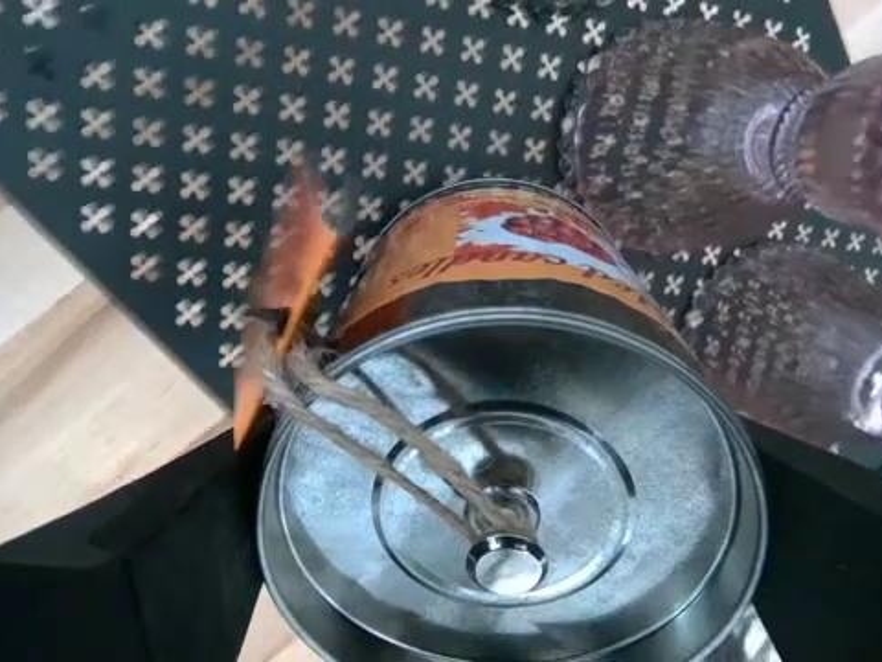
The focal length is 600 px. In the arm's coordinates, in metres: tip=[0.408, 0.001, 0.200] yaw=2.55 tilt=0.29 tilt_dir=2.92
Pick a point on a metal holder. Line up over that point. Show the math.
Metal holder: pixel (515, 458)
Spot straight below the gripper: (499, 440)
Error right in the image: about -0.006 m, after correcting for the viewing angle (in raw pixels, the point is right of the landing spot)
Error up in the image: about 0.007 m, after correcting for the viewing angle (in raw pixels, the point is below the landing spot)
Image right, in the arm's axes = (cos(yaw), sin(yaw)) = (cos(2.55), sin(2.55)) = (-0.830, 0.558)
Image up, in the arm's axes = (-sin(yaw), cos(yaw)) = (-0.558, -0.830)
Move = error right * image right + error up * image up = -0.006 * (-0.830, 0.558) + 0.007 * (-0.558, -0.830) = (0.001, -0.009) m
New position = tip + move = (0.408, 0.001) + (0.001, -0.009) = (0.409, -0.008) m
Length of the move = sqrt(0.001^2 + (-0.009)^2) = 0.009 m
Lined up before the move (within 0.02 m)? 0.009 < 0.02, so yes
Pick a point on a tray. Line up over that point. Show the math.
Tray: pixel (127, 166)
Spot straight below the gripper: (499, 440)
Error right in the image: about -0.071 m
Error up in the image: about 0.051 m
Image right, in the arm's axes = (cos(yaw), sin(yaw)) = (cos(2.55), sin(2.55)) = (-0.830, 0.558)
Image up, in the arm's axes = (-sin(yaw), cos(yaw)) = (-0.558, -0.830)
Move = error right * image right + error up * image up = -0.071 * (-0.830, 0.558) + 0.051 * (-0.558, -0.830) = (0.030, -0.082) m
New position = tip + move = (0.408, 0.001) + (0.030, -0.082) = (0.438, -0.081) m
Length of the move = sqrt(0.030^2 + (-0.082)^2) = 0.087 m
Lined up before the move (within 0.02 m)? 0.087 >= 0.02, so no
